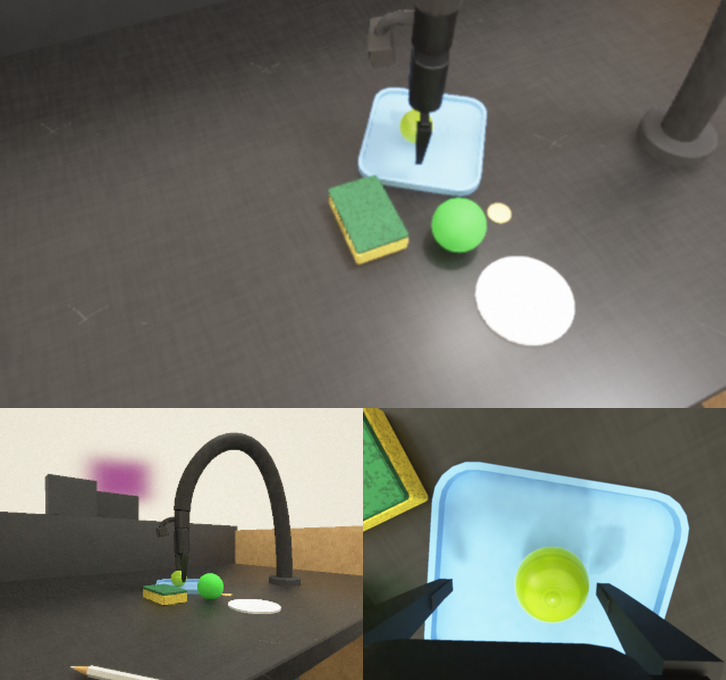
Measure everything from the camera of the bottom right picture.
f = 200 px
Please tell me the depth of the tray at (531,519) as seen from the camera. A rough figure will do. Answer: 133 mm
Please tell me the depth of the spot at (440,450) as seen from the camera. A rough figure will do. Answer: 128 mm
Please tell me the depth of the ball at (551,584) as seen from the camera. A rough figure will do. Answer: 97 mm
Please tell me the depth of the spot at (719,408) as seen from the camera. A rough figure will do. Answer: 122 mm
